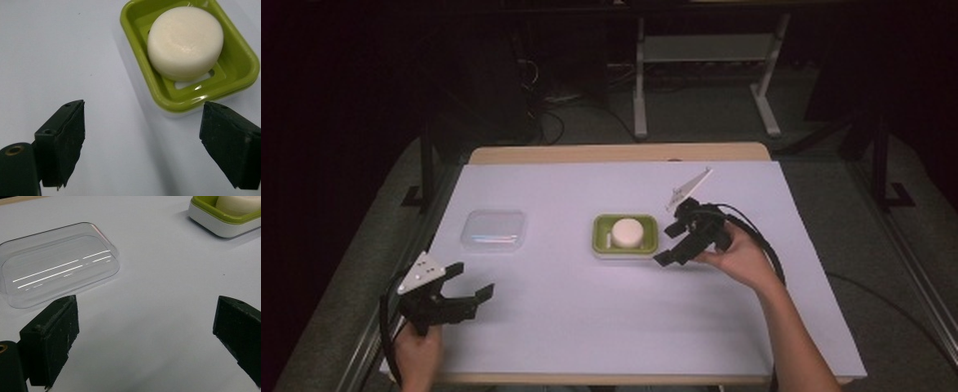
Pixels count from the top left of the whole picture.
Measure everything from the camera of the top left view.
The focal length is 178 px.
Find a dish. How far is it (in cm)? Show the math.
Location: (252, 64)
Edges: (139, 65), (234, 24)
Apparent size = √((234 - 139)² + (65 - 24)²) = 103 px
Physical size ≈ 9.2 cm
Distance = focal length · physical size / apparent size = 178 · 9.2 / 103 = 15.9 cm
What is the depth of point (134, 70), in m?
0.20
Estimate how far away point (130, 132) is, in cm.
17.7
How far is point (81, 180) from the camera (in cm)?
17.0
